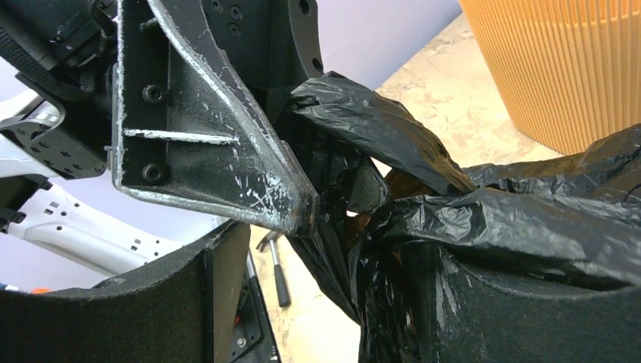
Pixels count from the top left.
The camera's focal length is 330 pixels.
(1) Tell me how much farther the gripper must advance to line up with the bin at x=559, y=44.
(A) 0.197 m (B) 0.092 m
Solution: (A)
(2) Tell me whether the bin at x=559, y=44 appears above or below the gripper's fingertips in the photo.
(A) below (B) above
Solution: (B)
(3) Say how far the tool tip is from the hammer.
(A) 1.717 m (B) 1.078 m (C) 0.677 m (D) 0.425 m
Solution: (D)
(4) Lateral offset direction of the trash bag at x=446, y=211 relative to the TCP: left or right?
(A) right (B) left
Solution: (A)
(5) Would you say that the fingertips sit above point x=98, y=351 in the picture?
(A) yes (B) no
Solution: (A)
